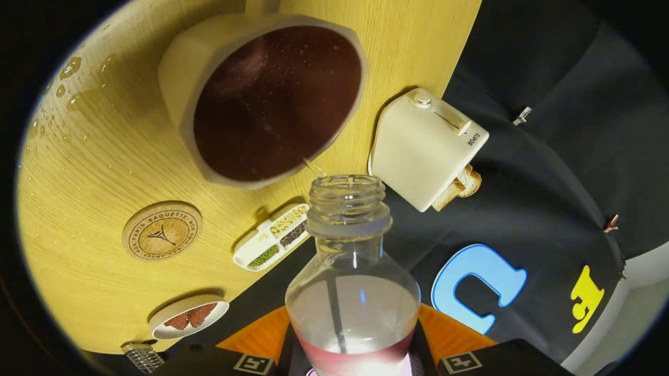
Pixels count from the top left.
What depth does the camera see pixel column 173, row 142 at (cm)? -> 15
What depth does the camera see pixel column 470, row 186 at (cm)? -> 39
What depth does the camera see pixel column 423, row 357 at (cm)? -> 6
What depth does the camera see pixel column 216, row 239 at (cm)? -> 28
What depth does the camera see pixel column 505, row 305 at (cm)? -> 48
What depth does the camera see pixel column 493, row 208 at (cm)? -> 62
